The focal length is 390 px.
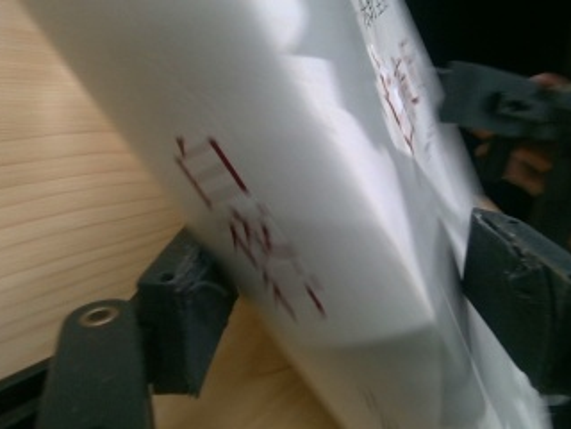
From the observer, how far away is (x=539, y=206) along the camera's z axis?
0.638 ft

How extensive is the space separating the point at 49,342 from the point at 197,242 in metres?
0.07

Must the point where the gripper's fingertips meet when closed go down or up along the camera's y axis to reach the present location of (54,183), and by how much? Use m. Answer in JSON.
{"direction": "up", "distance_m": 0.020}

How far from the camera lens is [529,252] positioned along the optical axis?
70 mm

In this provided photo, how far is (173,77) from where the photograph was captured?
8.0cm

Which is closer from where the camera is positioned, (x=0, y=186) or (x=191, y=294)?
(x=191, y=294)

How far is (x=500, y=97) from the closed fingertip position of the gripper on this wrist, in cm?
9.7

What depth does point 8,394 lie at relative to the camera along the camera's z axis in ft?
0.20

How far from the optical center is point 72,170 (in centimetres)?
17.1

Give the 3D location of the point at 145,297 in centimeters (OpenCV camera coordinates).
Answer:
(-2.6, 1.5, 7.3)

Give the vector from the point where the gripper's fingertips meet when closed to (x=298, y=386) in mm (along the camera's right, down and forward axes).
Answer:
(-11, 62, 44)

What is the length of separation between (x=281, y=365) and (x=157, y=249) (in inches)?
2.80

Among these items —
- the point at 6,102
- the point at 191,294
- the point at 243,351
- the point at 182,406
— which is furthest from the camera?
the point at 6,102

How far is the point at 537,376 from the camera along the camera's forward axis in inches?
2.65

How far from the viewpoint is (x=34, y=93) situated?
0.613 feet

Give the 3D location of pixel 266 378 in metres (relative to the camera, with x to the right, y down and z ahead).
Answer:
(-0.007, 0.064, 0.153)

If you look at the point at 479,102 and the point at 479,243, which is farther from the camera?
the point at 479,102

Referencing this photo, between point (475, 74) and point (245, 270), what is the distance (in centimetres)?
12.4

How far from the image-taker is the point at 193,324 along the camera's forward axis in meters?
0.08

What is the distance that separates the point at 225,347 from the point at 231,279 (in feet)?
0.25

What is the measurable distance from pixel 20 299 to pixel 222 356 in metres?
0.07

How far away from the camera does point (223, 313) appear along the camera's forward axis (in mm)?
88

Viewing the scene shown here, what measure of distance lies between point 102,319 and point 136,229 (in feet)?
0.35

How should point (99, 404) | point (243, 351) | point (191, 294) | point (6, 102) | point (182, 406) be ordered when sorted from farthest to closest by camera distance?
point (6, 102) → point (243, 351) → point (182, 406) → point (191, 294) → point (99, 404)

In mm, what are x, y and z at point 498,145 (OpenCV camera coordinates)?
(108, -35, 189)

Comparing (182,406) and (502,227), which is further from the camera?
(182,406)

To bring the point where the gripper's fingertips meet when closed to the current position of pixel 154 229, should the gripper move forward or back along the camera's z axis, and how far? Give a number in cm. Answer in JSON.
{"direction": "forward", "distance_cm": 6.2}
